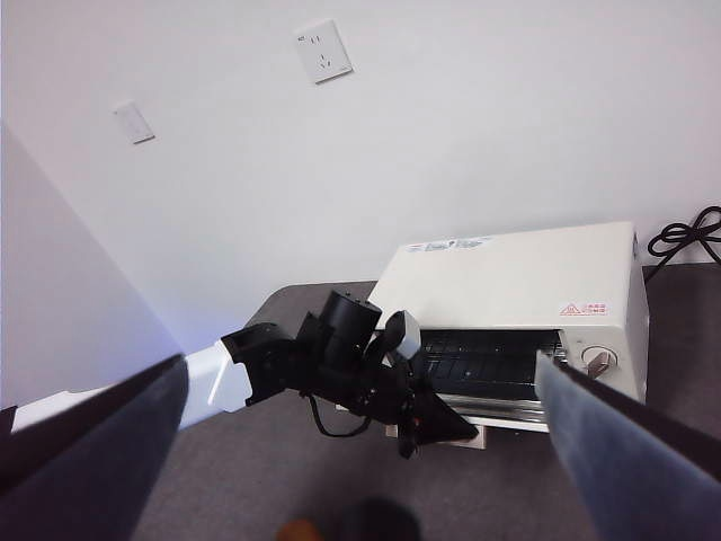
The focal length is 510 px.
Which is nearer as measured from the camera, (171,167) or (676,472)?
(676,472)

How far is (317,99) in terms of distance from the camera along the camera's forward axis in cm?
96.0

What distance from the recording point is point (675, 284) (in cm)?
83.2

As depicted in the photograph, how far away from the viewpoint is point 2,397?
51.72 inches

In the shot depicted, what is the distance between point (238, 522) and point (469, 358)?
431 mm

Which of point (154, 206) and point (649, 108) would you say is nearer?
point (649, 108)

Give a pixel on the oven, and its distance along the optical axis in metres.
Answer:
(508, 272), 0.689 metres

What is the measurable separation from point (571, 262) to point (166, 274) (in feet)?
3.983

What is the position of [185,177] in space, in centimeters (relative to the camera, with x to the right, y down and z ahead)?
(-44.4, -22.0, 122.6)

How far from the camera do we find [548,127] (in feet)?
2.678

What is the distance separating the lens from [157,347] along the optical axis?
167.1 centimetres

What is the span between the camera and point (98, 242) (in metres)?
1.523

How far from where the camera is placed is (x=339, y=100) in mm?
942

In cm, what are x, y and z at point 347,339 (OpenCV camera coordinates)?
(-2.3, 7.4, 53.1)

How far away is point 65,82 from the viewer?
1.179 m

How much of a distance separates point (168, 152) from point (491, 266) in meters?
0.848

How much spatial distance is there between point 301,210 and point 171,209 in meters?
0.396

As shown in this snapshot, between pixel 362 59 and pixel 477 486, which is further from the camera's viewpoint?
pixel 362 59
